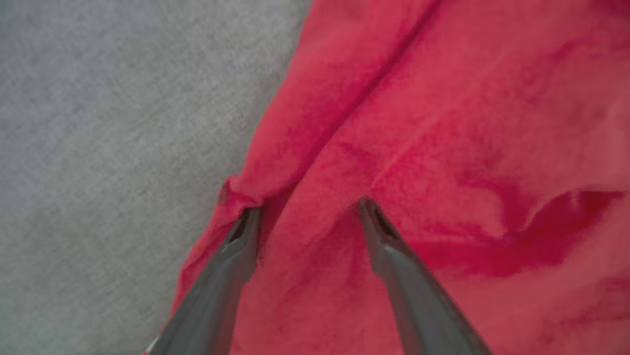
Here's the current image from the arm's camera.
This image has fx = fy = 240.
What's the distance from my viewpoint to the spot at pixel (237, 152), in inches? Around 3.9 in.
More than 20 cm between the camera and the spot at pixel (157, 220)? No.
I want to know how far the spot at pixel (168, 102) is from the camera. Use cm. Around 9.9 cm.
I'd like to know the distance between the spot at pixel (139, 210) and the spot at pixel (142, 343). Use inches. Around 2.6 in.
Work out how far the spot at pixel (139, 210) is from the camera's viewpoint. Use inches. Around 4.1 in.
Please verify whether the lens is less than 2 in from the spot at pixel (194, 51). No.
